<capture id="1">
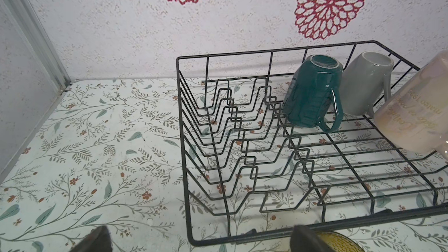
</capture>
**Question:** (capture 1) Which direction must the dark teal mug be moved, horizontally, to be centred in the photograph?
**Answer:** Left

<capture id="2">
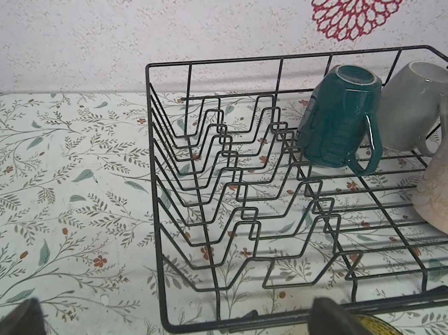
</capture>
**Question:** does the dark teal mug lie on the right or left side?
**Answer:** Right

